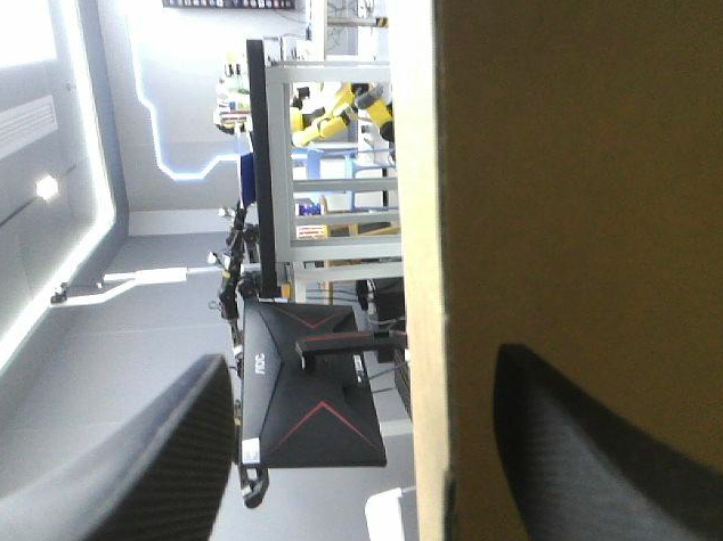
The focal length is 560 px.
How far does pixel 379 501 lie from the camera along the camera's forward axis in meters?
2.312

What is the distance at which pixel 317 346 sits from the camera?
1.666 metres

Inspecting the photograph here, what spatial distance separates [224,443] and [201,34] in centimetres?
582.6

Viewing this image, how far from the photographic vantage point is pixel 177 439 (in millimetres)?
89

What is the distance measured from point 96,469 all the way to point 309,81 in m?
1.779

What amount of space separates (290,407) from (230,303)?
54.1 centimetres

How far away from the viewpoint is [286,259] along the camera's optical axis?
1.967 meters

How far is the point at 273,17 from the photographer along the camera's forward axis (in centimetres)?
530.1

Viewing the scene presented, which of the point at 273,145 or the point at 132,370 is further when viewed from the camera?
the point at 132,370

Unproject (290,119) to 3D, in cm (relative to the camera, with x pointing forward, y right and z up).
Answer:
(176.1, -22.5, 48.1)

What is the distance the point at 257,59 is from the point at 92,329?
363.0 centimetres

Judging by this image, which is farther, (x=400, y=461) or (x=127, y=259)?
(x=127, y=259)

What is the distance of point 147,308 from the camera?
15.760 ft

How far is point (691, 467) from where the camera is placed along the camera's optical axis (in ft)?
0.247

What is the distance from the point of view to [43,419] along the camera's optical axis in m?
3.773

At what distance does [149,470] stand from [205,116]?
590.7cm

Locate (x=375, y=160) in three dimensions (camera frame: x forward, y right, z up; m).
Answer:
(4.375, 0.112, 0.869)

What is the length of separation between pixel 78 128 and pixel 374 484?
13.485ft

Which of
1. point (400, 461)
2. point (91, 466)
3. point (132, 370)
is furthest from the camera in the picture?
point (132, 370)

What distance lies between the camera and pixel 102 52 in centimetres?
519.2

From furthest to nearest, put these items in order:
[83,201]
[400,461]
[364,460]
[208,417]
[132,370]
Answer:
1. [83,201]
2. [132,370]
3. [400,461]
4. [364,460]
5. [208,417]

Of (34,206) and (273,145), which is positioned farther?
(34,206)

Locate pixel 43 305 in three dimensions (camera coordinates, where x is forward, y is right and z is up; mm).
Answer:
(4272, -2380, -262)
